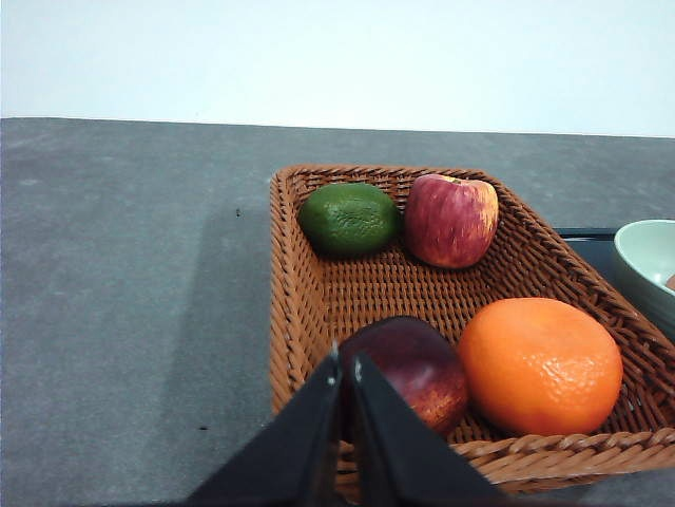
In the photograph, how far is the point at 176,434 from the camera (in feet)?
0.816

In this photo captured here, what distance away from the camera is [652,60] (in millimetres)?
756

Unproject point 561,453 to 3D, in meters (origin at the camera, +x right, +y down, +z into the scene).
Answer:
(0.079, 0.076, 0.181)

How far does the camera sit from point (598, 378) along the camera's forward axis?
0.704ft

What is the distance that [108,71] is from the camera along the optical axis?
0.640 m

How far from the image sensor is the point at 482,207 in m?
0.349

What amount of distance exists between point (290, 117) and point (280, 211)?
42.6 centimetres

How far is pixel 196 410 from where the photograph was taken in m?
0.262

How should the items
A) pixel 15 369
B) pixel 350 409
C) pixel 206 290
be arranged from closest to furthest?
1. pixel 350 409
2. pixel 15 369
3. pixel 206 290

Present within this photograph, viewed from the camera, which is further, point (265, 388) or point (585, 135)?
point (585, 135)

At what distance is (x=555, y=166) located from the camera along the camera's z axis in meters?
0.653

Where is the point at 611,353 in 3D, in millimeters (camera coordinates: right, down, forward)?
(122, 47, 226)

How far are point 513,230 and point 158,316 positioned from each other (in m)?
0.265

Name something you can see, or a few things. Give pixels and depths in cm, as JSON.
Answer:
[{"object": "dark green fruit", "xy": [348, 219], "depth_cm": 35.5}, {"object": "flat orange fruit", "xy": [540, 365], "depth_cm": 21.7}, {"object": "red-yellow apple", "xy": [452, 219], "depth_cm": 34.4}]

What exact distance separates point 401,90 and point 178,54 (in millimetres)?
316

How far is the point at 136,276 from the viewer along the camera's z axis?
1.190 feet

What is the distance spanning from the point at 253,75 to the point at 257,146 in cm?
11.5

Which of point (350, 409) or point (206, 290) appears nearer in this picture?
point (350, 409)
